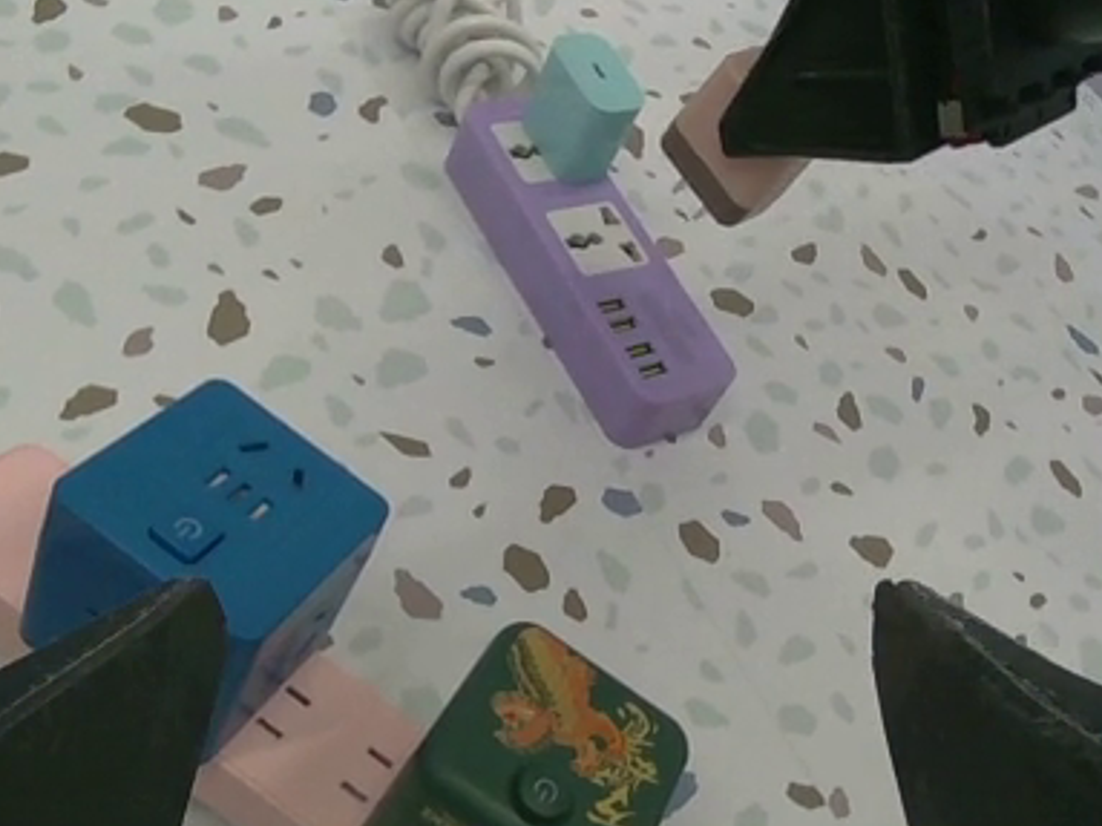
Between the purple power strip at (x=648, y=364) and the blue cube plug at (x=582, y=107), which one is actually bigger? The purple power strip
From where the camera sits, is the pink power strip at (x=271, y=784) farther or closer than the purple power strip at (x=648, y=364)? Closer
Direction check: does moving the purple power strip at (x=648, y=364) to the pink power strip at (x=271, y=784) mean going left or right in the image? Left
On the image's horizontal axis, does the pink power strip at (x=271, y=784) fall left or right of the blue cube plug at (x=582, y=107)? Left
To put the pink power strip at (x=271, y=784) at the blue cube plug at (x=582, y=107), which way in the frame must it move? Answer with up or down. Up
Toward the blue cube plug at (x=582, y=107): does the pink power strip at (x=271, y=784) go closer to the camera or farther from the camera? Farther
